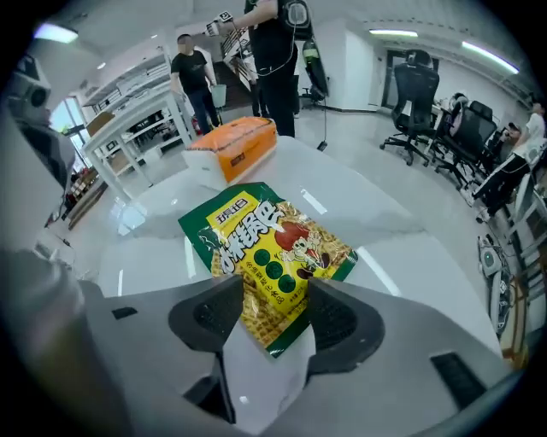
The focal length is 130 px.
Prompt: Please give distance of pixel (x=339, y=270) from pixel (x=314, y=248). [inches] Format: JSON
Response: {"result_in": 1.4}

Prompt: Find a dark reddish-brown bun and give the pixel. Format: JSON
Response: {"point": null}

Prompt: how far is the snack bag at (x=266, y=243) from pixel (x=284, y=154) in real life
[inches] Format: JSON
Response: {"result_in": 8.0}

